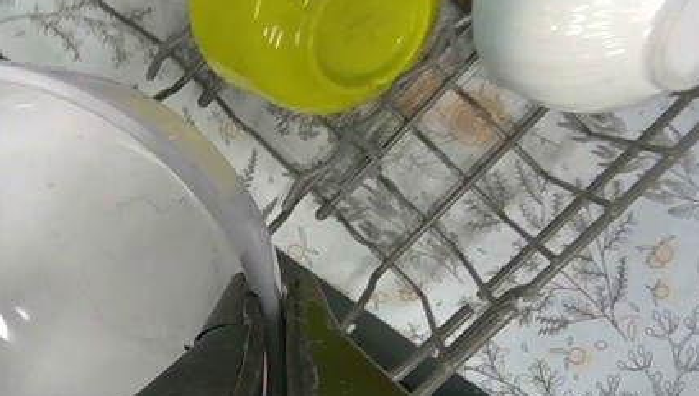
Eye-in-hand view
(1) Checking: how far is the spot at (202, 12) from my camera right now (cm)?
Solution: 28.5 centimetres
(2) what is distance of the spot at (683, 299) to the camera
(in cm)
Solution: 38.6 centimetres
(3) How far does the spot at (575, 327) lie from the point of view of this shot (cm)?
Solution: 38.9 centimetres
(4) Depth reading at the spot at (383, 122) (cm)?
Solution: 37.0 centimetres
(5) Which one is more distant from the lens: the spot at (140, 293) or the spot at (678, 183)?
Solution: The spot at (678, 183)
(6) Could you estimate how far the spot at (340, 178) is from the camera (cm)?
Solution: 37.5 centimetres
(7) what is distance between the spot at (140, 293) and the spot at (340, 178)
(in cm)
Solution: 21.1 centimetres
